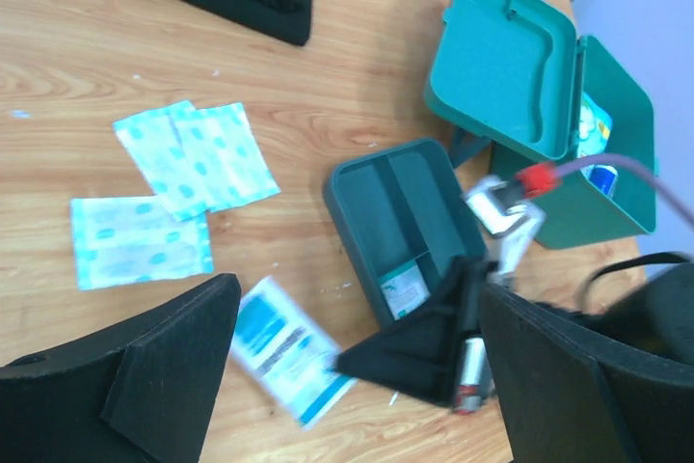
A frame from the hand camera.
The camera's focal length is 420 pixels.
In the photo, the gauze sachet at [139, 246] is found to the left of the gripper.
In this image, the inner tray at [403, 217] sits on the gripper's right.
